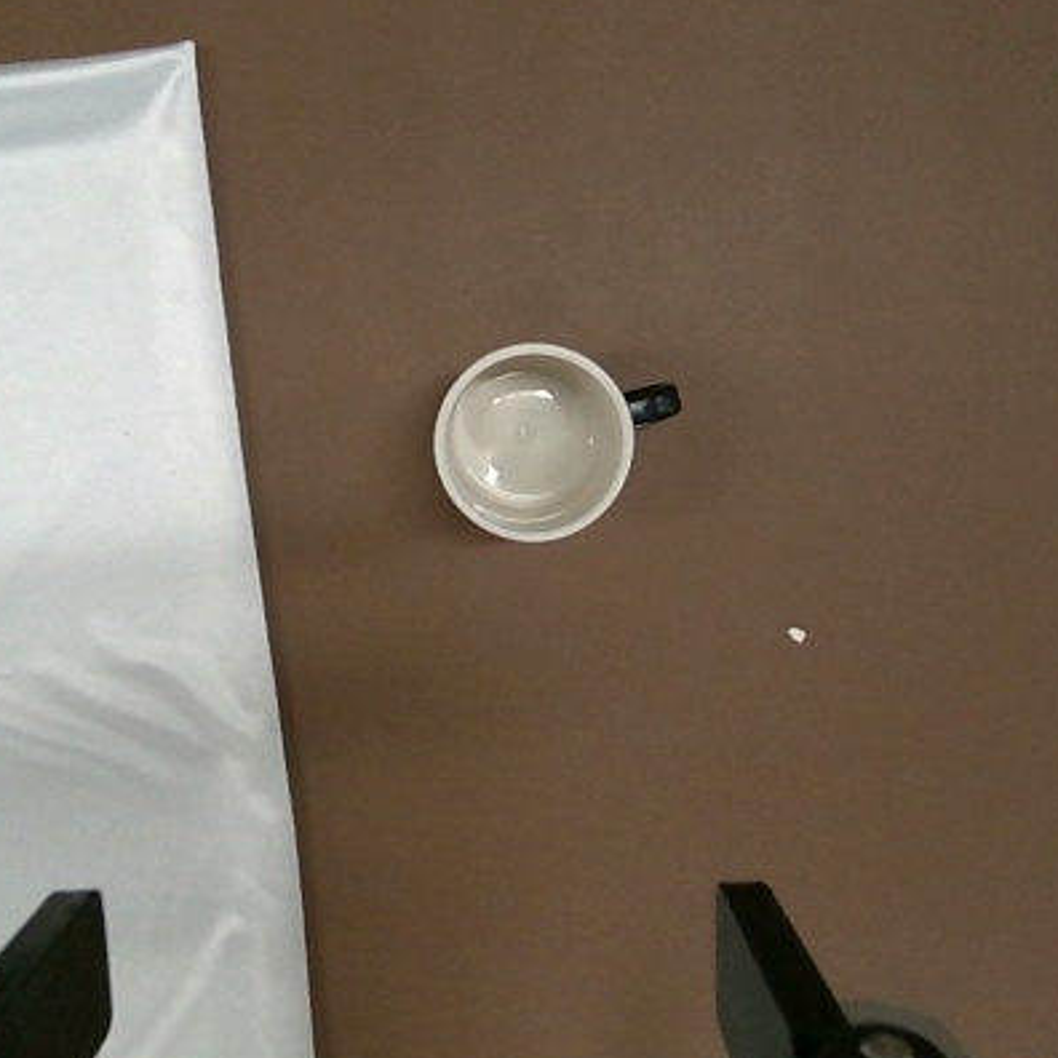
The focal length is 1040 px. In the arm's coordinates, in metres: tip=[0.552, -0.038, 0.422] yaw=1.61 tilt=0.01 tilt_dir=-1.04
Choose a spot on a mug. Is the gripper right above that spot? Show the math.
Mug: at (538, 426)
Where the gripper would land: (464, 539)
Gap right in the image ≈ 0.042 m
Gap up in the image ≈ 0.062 m
Image right, in the arm's axes = (cos(yaw), sin(yaw)) = (cos(1.61), sin(1.61)) = (-0.039, 0.999)
Image up, in the arm's axes = (-sin(yaw), cos(yaw)) = (-0.999, -0.039)
Move = gap right × image right + gap up × image up = 0.042 × (-0.039, 0.999) + 0.062 × (-0.999, -0.039) = (-0.064, 0.040) m
Target = tip + move = (0.552, -0.038) + (-0.064, 0.040) = (0.488, 0.002) m
Distance to move = √((-0.064)² + 0.040²) = 0.075 m
Lined up (within 0.02 m)? 0.075 ≥ 0.02, so no
